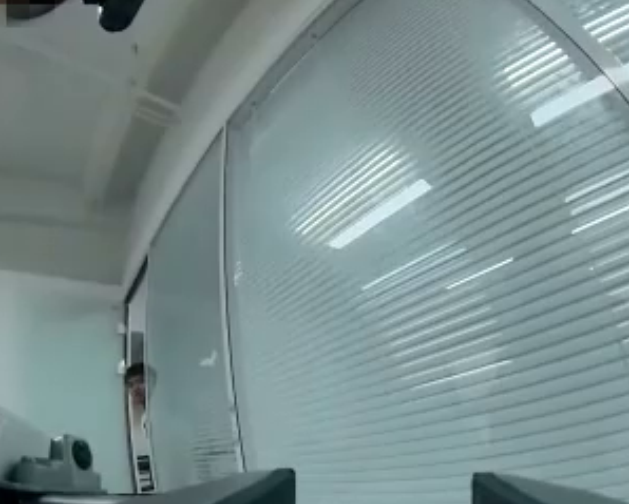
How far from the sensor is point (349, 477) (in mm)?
522

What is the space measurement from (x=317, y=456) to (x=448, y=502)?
1.009 ft

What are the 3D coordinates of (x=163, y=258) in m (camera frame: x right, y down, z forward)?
(-0.829, 0.015, 1.742)

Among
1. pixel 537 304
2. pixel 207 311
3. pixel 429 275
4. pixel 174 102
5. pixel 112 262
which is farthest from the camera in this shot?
pixel 112 262

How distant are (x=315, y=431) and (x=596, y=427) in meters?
0.54

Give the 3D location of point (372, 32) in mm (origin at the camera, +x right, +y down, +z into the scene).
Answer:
(146, -659, 884)

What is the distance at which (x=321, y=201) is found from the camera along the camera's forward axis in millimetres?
805

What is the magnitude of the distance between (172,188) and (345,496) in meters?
1.85

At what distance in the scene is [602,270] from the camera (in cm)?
32.0

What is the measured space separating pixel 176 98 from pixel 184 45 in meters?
0.44

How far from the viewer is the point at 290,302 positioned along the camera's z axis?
2.589 feet

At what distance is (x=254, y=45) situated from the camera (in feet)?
4.92

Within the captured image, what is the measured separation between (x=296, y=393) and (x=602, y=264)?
650 millimetres

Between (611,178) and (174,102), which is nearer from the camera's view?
(611,178)

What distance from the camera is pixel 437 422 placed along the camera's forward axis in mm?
434

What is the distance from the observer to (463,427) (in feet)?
1.31

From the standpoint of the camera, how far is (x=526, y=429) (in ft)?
1.09

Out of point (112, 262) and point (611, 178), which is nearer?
point (611, 178)

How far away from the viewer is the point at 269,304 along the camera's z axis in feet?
2.81

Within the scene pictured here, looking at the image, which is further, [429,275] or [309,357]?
[309,357]

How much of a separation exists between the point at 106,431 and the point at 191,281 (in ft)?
5.72

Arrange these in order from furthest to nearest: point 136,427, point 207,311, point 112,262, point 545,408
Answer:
point 112,262 > point 136,427 > point 207,311 > point 545,408

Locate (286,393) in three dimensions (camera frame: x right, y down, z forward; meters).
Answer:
(-0.076, 0.333, 0.718)
